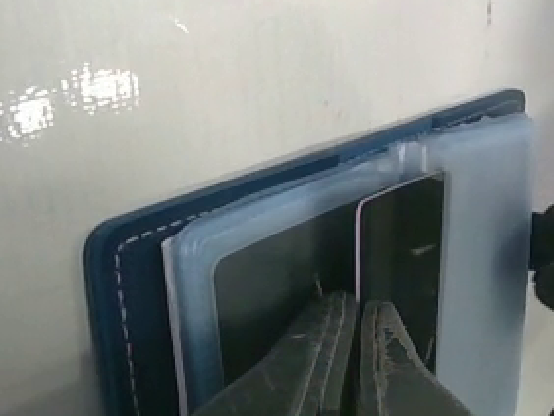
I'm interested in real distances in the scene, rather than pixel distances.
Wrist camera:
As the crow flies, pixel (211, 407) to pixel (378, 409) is 1.9 cm.
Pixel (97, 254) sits 11.5 cm from the camera.
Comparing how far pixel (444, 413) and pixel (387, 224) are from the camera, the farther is pixel (387, 224).
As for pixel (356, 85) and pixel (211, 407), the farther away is pixel (356, 85).
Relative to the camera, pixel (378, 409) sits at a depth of 8.8 cm.
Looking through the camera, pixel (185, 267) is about 12.3 cm away.
